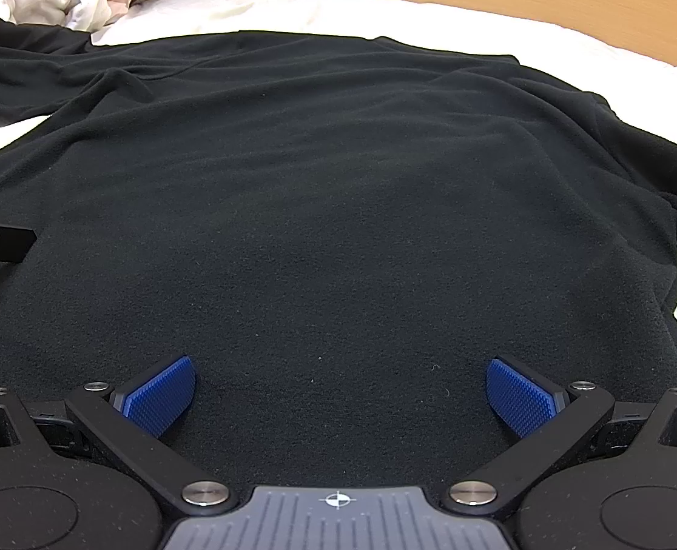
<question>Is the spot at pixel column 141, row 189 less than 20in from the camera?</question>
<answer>Yes.</answer>
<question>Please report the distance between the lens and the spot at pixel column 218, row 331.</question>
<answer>I'd say 16.2cm.</answer>
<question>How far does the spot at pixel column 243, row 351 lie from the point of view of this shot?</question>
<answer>About 15.6cm.</answer>
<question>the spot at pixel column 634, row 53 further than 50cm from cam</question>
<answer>Yes.</answer>
